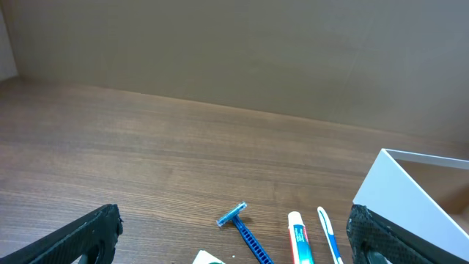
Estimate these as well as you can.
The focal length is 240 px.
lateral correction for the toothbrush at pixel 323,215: Right.
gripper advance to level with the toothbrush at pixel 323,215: 171 mm.
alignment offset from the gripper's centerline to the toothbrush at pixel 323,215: 121 mm to the right; 173 mm down.
